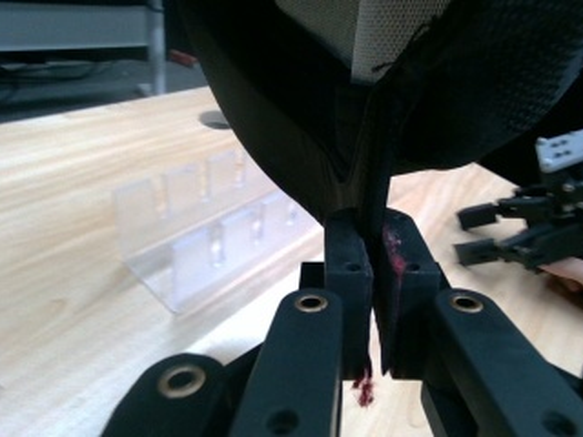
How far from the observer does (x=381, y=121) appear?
3.25 inches

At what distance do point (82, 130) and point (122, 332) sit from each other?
25.9cm

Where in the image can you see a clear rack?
(199, 226)

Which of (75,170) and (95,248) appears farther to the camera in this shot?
(75,170)

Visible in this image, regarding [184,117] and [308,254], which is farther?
[184,117]

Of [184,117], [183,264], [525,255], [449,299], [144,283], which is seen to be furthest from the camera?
[184,117]

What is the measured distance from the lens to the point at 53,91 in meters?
1.80

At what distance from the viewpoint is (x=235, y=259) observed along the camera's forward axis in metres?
0.30

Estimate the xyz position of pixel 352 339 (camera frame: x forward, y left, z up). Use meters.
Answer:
(0.081, -0.013, -0.025)

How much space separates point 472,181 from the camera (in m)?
0.51

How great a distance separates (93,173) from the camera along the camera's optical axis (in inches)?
15.11

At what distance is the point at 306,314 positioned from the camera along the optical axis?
2.70 inches

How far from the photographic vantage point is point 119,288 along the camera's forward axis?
29.3 cm

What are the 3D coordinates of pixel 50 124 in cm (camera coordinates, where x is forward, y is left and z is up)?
(43.0, 24.8, 9.7)

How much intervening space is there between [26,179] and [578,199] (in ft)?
1.56

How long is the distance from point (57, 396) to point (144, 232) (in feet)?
0.39

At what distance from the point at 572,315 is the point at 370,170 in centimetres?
37.6

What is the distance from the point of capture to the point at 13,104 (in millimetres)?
1664
